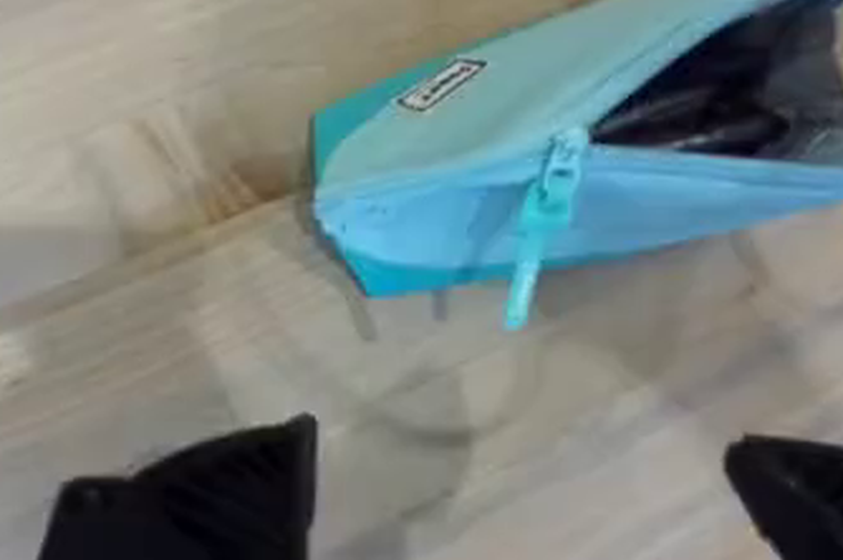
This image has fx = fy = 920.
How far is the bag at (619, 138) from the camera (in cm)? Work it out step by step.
Actual size ≈ 9.3 cm
Edge pixels: (572, 11), (658, 245)
Apparent size = sqrt((658 - 572)^2 + (245 - 11)^2) = 249 px
Distance = focal length * actual size / apparent size = 920 * 9.3 / 249 = 34.4 cm
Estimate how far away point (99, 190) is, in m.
0.33
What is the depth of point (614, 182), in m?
0.31
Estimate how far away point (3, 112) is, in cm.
32.2
